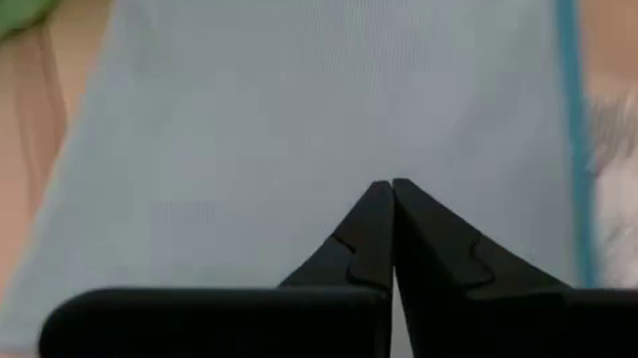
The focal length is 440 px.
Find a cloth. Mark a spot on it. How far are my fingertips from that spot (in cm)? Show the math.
Where the fingertips would meet: at (389, 197), depth ~ 10.9 cm
Cloth: at (331, 54), depth ~ 16.4 cm
Forward = object depth - fingertip depth = 16.4 - 10.9 = 5.5 cm
Right of the fingertips ~ -1.6 cm
Down from the fingertips ~ -4.4 cm
Straight-line distance = sqrt(forward**2 + right**2 + down**2) = sqrt(5.5**2 + (-1.6)**2 + (-4.4)**2) = 7.2 cm
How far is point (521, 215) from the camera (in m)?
0.134
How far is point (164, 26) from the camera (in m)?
0.184
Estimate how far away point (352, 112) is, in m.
0.155
